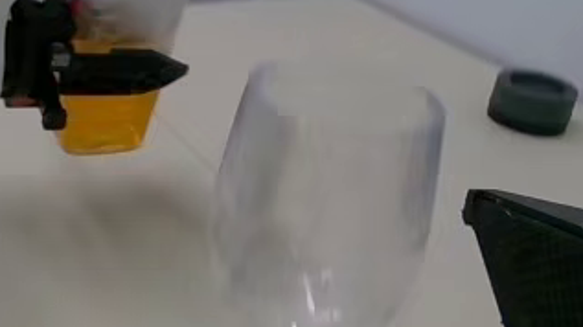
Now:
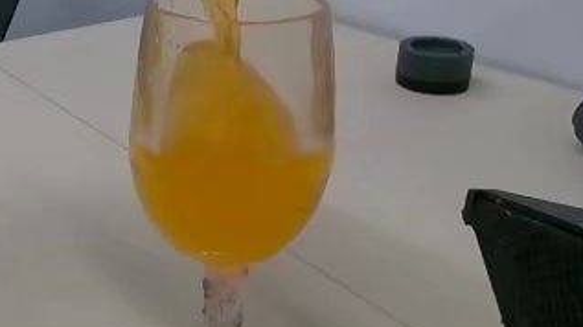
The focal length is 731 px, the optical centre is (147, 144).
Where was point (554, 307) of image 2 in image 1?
on the gripper
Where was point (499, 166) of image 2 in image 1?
out of view
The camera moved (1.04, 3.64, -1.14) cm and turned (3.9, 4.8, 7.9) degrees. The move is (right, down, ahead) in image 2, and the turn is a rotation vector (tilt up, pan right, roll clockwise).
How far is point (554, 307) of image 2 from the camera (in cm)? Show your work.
In image 1: it moves with the camera, so can't triangulate
Estimated depth ≈ 8.2 cm
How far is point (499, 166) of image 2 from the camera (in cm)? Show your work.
In image 1: out of view, so can't triangulate
Estimated depth ≈ 48.7 cm
